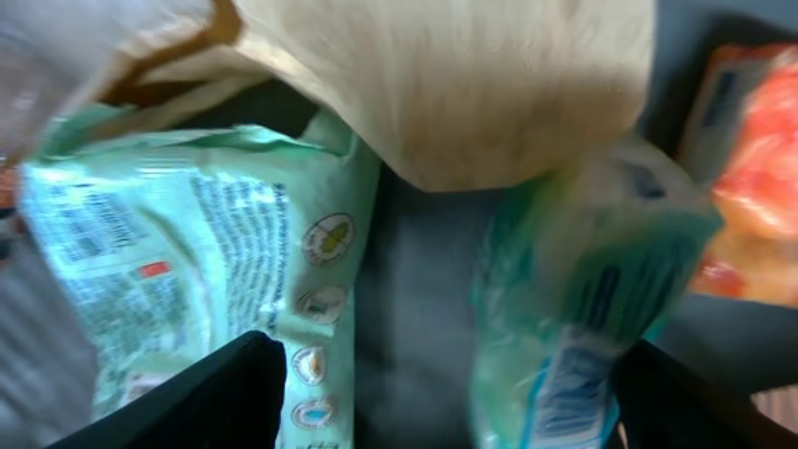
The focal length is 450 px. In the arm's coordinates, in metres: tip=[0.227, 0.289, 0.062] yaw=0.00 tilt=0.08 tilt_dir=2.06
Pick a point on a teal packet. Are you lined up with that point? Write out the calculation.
Teal packet: at (199, 224)
Going straight down, the gripper lands at: (448, 263)
Error right in the picture ≈ -0.051 m
Error up in the picture ≈ 0.026 m
Picture right, in the arm's axes = (cos(yaw), sin(yaw)) = (cos(0.00), sin(0.00)) = (1.000, 0.000)
Picture up, in the arm's axes = (-sin(yaw), cos(yaw)) = (0.000, 1.000)
Move = error right × picture right + error up × picture up = -0.051 × (1.000, 0.000) + 0.026 × (0.000, 1.000) = (-0.051, 0.026) m
Target = tip + move = (0.227, 0.289) + (-0.051, 0.026) = (0.176, 0.315) m
Distance to move = √((-0.051)² + 0.026²) = 0.057 m
Lined up (within 0.02 m)? 0.057 ≥ 0.02, so no
